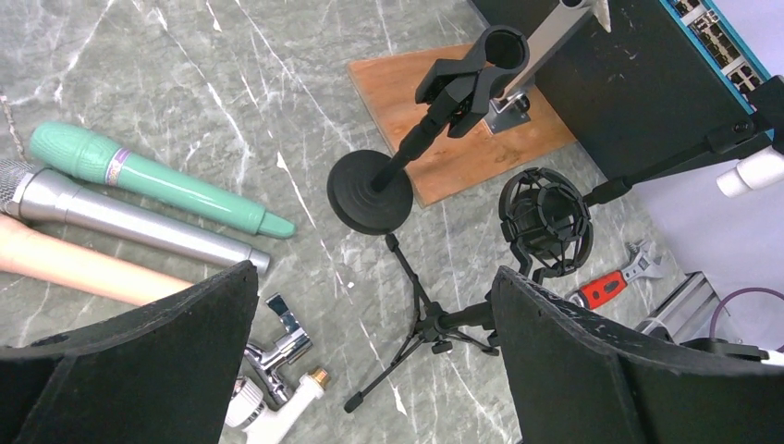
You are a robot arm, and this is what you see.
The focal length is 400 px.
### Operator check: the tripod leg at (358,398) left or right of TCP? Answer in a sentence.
The lateral correction needed for the tripod leg at (358,398) is to the left.

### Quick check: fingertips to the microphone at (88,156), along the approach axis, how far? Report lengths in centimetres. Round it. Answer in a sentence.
The forward offset of the microphone at (88,156) from the gripper's fingertips along the gripper's pointing direction is 18 cm.

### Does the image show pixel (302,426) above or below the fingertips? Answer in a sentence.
In the image, pixel (302,426) is below the fingertips.

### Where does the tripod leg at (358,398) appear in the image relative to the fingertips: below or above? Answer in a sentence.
The tripod leg at (358,398) appears below the fingertips in the image.

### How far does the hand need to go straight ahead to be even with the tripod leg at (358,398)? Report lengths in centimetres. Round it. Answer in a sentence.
Along the tool axis, the tripod leg at (358,398) sits beyond the tool tip by 4 cm.

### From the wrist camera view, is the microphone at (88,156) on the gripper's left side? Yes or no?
yes

